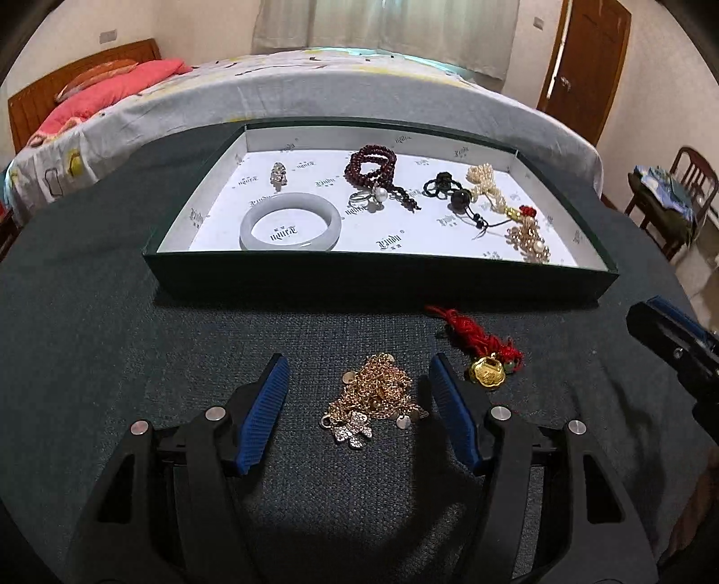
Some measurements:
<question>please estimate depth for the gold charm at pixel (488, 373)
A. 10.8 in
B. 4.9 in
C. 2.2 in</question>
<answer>B.</answer>
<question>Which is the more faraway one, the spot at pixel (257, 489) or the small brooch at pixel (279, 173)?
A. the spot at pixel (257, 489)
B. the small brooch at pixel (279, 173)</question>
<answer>B.</answer>
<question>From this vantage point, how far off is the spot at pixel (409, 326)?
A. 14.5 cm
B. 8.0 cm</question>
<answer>A.</answer>
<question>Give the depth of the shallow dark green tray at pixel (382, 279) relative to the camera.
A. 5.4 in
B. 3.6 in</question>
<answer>A.</answer>
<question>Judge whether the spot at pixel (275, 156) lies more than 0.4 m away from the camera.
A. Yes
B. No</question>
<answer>B.</answer>
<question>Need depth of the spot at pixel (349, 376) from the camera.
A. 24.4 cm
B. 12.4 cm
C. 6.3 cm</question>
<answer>B.</answer>
